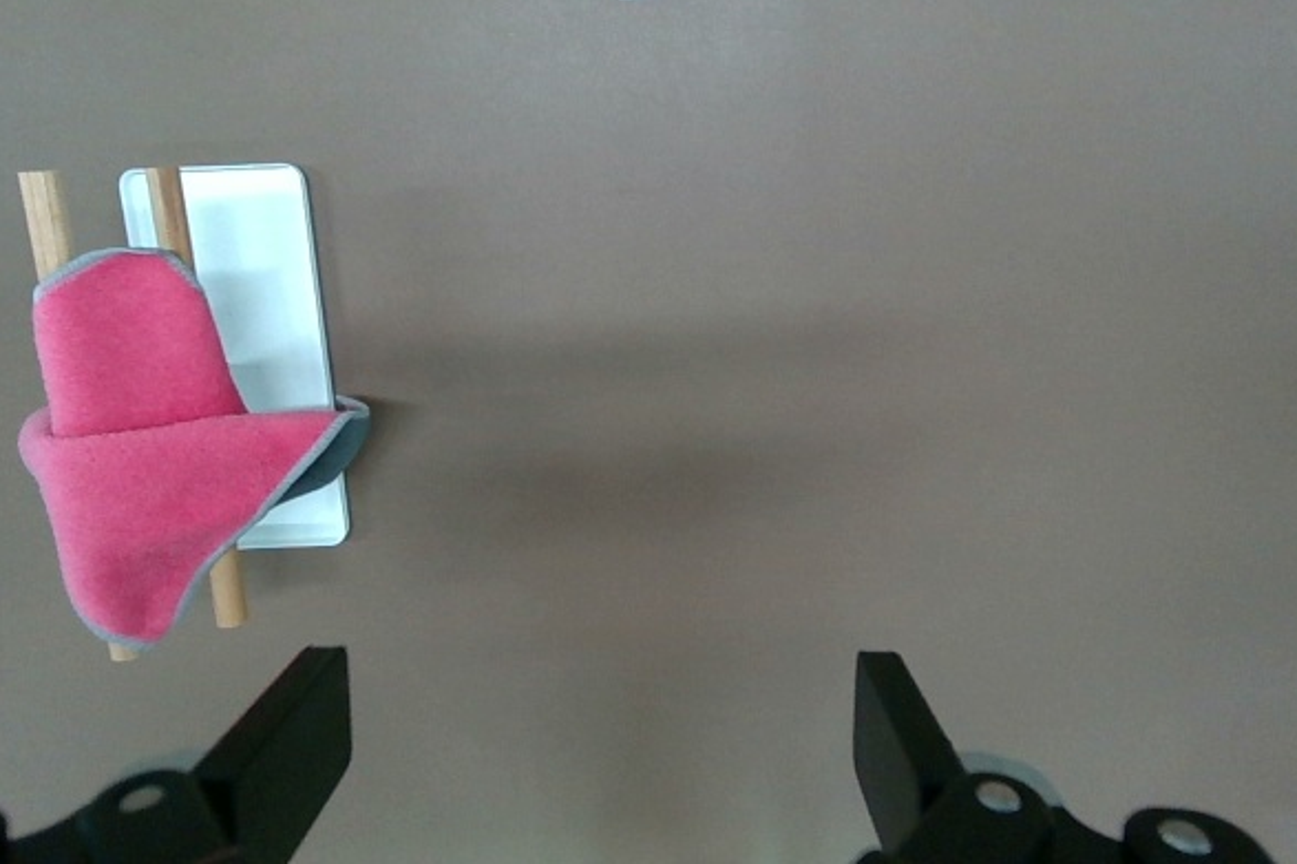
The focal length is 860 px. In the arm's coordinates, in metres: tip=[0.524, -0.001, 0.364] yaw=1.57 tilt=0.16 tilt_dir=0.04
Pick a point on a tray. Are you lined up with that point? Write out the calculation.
Tray: at (248, 211)
Spot straight below the gripper: (638, 296)
Error right in the picture ~ -0.229 m
Error up in the picture ~ 0.059 m
Picture right, in the arm's axes = (cos(yaw), sin(yaw)) = (cos(1.57), sin(1.57)) = (0.001, 1.000)
Picture up, in the arm's axes = (-sin(yaw), cos(yaw)) = (-1.000, 0.001)
Move = error right * picture right + error up * picture up = -0.229 * (0.001, 1.000) + 0.059 * (-1.000, 0.001) = (-0.059, -0.229) m
Target = tip + move = (0.524, -0.001) + (-0.059, -0.229) = (0.465, -0.230) m
Length of the move = sqrt((-0.059)**2 + (-0.229)**2) = 0.236 m
Lined up (within 0.02 m)? 0.236 >= 0.02, so no
